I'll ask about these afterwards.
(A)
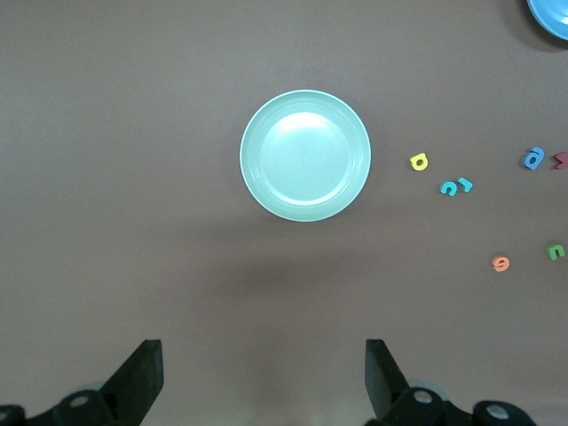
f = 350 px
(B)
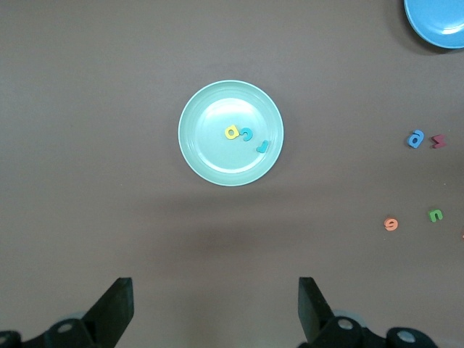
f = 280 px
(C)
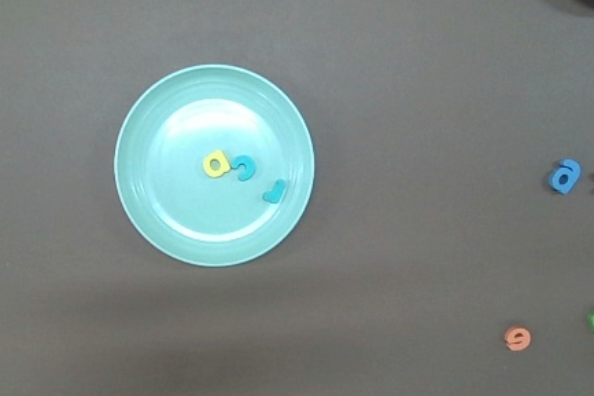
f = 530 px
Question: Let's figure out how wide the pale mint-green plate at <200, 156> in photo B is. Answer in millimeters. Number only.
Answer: 199

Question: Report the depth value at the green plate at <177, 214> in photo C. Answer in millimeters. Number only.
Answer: 551

